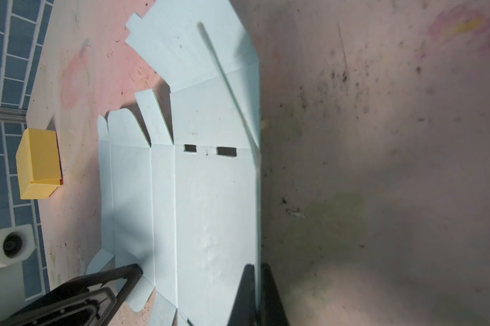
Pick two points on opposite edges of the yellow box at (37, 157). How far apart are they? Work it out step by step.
Real size ≈ 15.7 cm
Endpoints: (34, 128), (42, 198)
Apparent size = √((42 - 34)² + (198 - 128)²) = 70 px
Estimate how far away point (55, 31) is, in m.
0.379
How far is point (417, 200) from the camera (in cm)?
8.3
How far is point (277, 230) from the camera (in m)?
0.121
